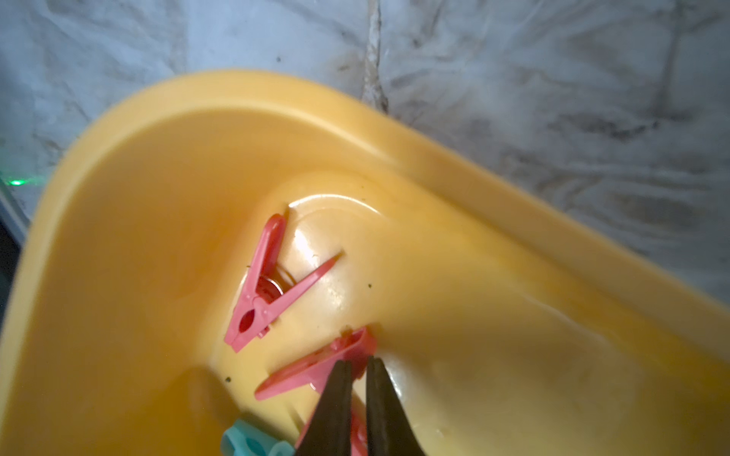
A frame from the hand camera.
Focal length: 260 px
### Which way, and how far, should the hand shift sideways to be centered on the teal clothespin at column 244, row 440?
left by 0.051 metres

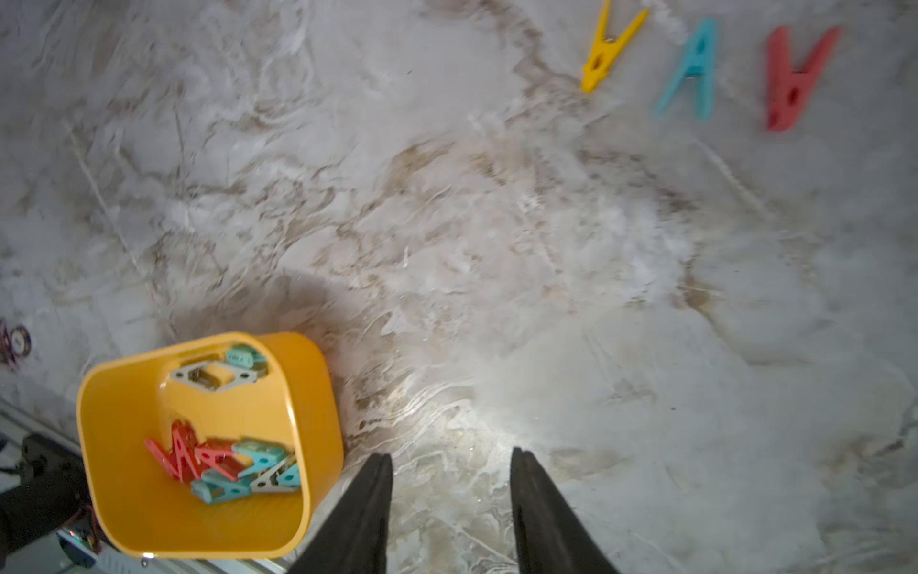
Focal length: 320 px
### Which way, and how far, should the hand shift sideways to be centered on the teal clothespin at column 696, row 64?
right by 0.153 metres

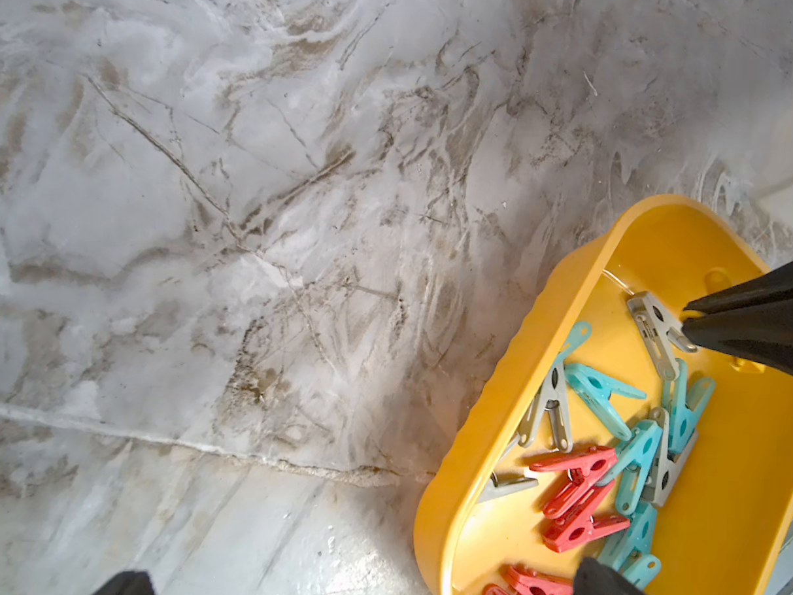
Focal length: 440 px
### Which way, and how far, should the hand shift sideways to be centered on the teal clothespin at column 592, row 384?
right by 0.139 metres

